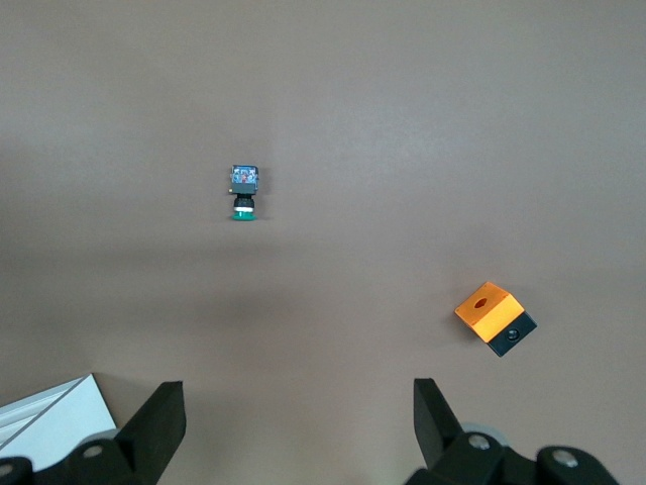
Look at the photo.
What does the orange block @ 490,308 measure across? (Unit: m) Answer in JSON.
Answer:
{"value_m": 0.073}
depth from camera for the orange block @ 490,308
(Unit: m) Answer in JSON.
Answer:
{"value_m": 0.559}
